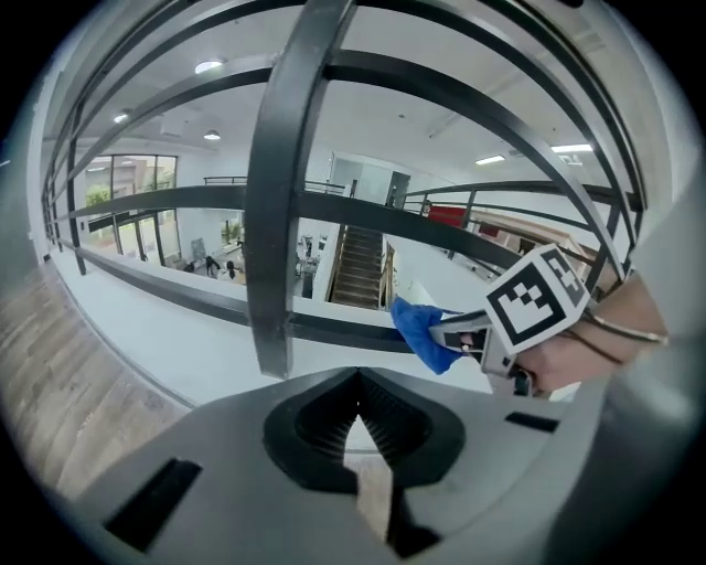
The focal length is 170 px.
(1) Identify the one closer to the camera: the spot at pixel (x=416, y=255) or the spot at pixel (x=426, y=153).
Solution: spot at pixel (x=416, y=255)
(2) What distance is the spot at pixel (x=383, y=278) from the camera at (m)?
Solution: 4.6
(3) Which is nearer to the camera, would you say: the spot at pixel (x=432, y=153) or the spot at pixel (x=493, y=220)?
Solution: spot at pixel (x=493, y=220)
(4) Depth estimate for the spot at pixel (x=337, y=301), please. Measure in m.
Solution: 4.2
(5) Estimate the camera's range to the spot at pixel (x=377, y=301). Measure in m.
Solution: 4.3
